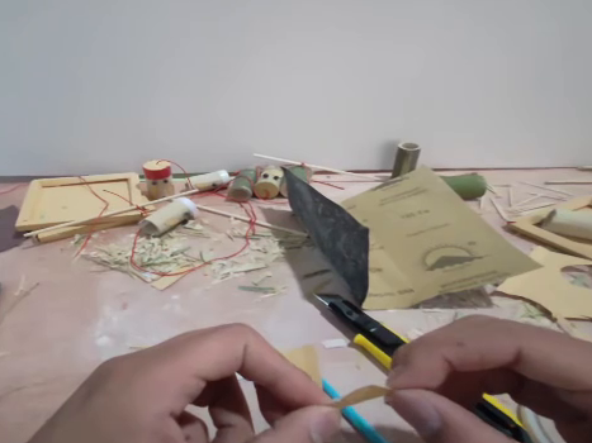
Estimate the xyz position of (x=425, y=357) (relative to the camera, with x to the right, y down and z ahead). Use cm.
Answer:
(4.2, 6.2, 14.9)

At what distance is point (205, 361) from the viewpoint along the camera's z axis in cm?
13.5

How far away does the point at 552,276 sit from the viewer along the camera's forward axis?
0.39 meters

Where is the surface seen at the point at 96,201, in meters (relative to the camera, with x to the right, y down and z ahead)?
(-0.238, -0.032, 0.441)

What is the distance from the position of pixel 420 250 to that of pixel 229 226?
0.19 m

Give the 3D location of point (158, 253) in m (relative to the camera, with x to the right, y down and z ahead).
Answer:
(-0.136, 0.041, 0.374)

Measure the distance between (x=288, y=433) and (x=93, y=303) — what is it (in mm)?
240

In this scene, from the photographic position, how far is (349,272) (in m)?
0.34

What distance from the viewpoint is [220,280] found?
1.137 ft

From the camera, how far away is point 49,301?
0.30 meters

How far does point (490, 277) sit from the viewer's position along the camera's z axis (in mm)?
334

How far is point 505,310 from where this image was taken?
34.9cm

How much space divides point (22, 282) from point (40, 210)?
0.442ft

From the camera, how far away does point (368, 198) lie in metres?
0.47

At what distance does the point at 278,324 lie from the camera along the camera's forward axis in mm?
306
